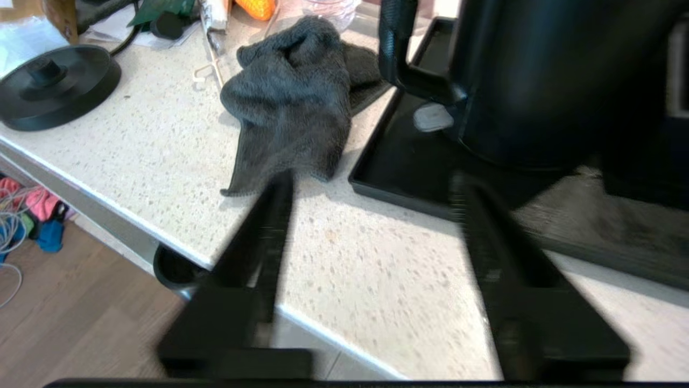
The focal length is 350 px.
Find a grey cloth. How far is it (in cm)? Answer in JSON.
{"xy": [309, 81], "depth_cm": 30.3}
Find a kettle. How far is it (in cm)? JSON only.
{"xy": [551, 57], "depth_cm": 19.6}
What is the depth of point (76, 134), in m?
0.356
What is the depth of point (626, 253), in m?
0.224
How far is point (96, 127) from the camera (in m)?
0.361
